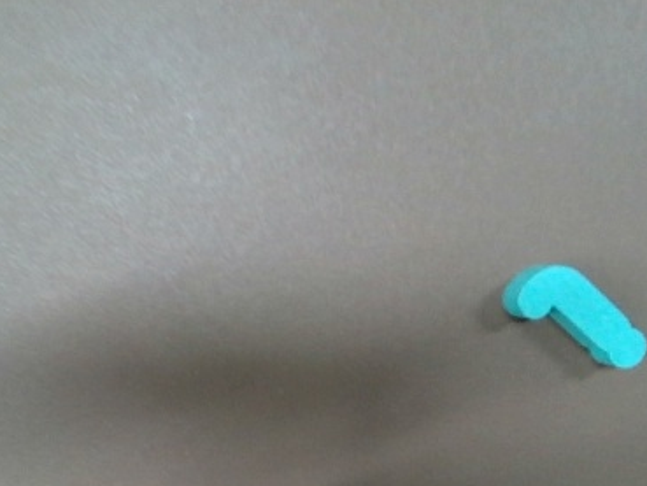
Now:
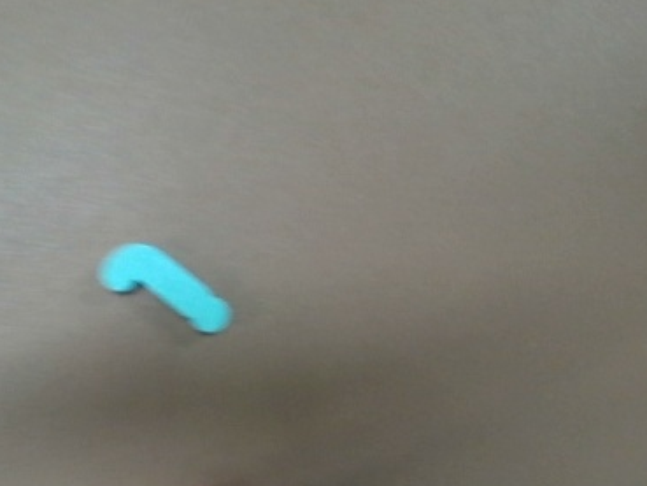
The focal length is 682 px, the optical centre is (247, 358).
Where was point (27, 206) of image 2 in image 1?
[429, 217]
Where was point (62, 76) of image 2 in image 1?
[479, 73]
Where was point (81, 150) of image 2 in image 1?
[492, 156]
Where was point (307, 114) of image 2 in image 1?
out of view
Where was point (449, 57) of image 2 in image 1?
out of view
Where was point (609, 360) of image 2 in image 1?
out of view
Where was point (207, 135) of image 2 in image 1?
[629, 144]
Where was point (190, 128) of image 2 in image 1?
[611, 135]
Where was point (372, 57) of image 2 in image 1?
out of view
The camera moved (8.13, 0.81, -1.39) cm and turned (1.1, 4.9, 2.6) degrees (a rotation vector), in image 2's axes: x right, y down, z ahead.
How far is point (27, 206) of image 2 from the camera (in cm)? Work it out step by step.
Same point in image 1: (429, 217)
Lens distortion: small
Corrected for the turn = (429, 217) rotated by (-1.1, -4.9, -2.6) degrees = (361, 226)
Disparity in x = 361 - 27 = 334 px
Pixels from centre = 361 - 247 = 114 px
Depth = (focal length * move right - pixels from centre * move ahead) / disparity = (682 * 8.13 - 114 * (-1.39)) / 334 = (5544.66 - (-158.46)) / 334 = 5703.12 / 334 = 17.1 cm
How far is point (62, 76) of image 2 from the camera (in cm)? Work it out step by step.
Same point in image 1: (479, 73)
Lens distortion: small
Corrected for the turn = (479, 73) rotated by (-1.1, -4.9, -2.6) degrees = (402, 86)
Disparity in x = 402 - 62 = 340 px
Pixels from centre = 402 - 247 = 155 px
Depth = (focal length * move right - pixels from centre * move ahead) / disparity = (682 * 8.13 - 155 * (-1.39)) / 340 = (5544.66 - (-215.45)) / 340 = 5760.11 / 340 = 16.9 cm
